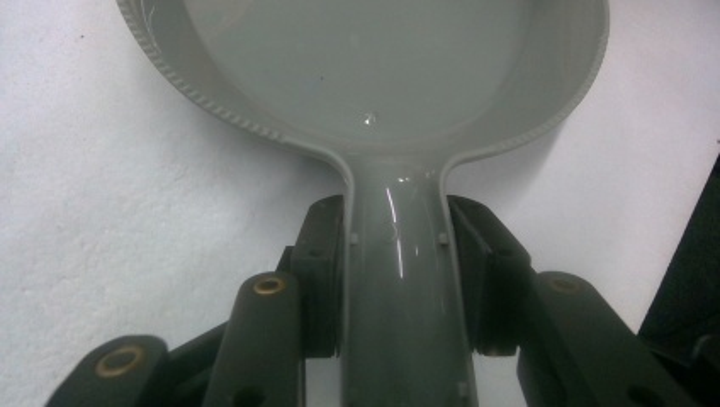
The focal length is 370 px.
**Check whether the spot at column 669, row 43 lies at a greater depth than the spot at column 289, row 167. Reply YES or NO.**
YES

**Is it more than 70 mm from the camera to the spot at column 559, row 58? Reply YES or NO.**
YES

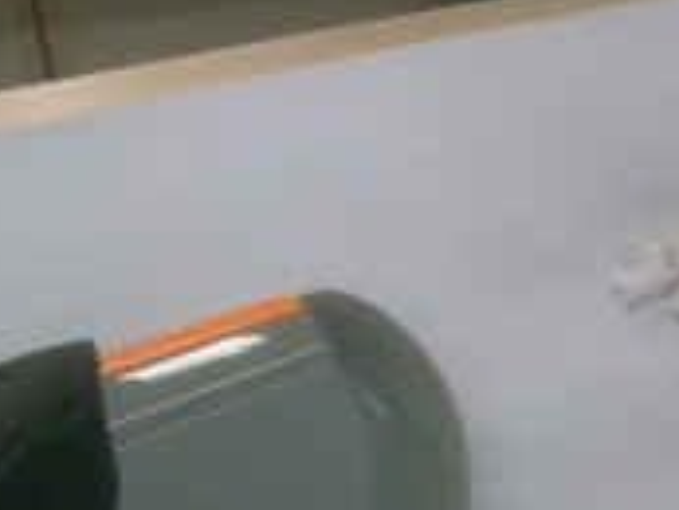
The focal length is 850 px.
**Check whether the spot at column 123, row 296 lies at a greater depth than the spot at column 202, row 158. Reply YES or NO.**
NO

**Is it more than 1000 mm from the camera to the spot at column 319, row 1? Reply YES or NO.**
YES

